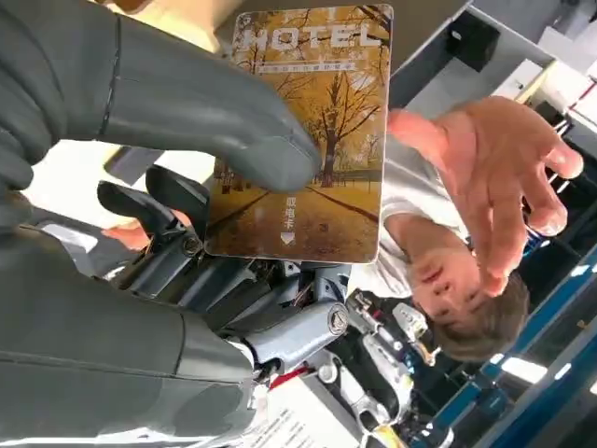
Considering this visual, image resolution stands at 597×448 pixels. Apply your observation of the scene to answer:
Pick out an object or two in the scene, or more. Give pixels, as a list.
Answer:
- card (312, 131)

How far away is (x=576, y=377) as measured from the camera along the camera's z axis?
3007 millimetres

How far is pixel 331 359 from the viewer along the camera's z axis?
1.881 meters

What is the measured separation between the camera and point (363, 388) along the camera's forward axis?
1807 mm

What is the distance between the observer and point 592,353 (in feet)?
9.922

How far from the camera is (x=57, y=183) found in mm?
488

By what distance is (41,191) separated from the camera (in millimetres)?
480
